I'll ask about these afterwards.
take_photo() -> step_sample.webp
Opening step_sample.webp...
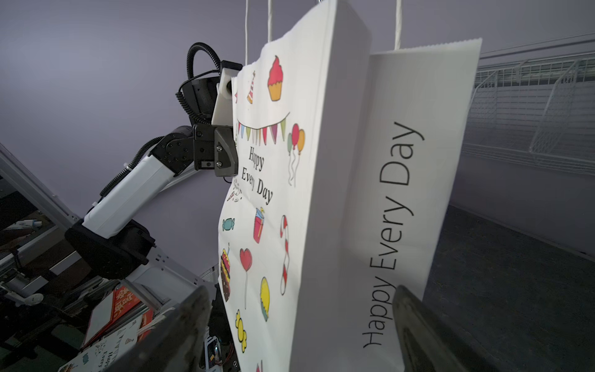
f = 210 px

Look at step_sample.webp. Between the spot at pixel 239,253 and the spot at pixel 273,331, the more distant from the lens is the spot at pixel 239,253.
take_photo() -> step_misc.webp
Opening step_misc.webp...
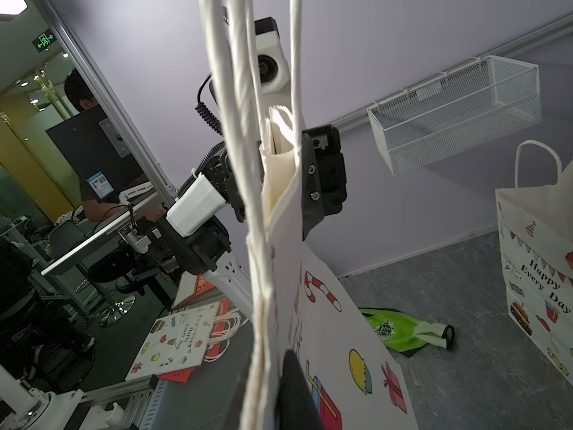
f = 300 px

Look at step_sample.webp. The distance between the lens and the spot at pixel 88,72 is 55 cm.
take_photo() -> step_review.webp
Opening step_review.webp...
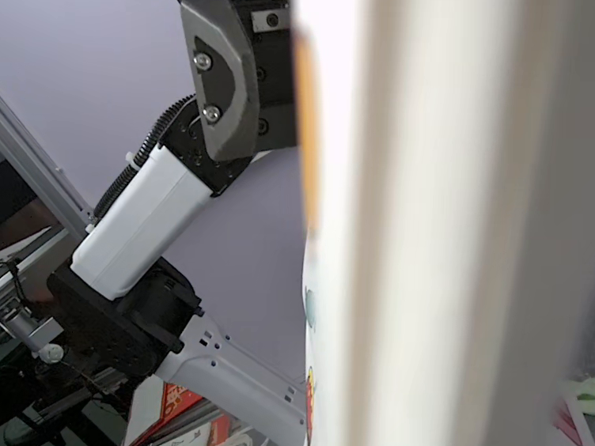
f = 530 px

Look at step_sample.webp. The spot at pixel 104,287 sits 99 cm from the camera.
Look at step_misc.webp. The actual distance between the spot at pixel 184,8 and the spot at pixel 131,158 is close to 45 cm.
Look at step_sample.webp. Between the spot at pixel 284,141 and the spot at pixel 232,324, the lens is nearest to the spot at pixel 284,141.
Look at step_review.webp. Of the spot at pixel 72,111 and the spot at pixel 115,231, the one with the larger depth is the spot at pixel 72,111.
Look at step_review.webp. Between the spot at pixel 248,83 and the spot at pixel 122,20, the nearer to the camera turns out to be the spot at pixel 248,83.
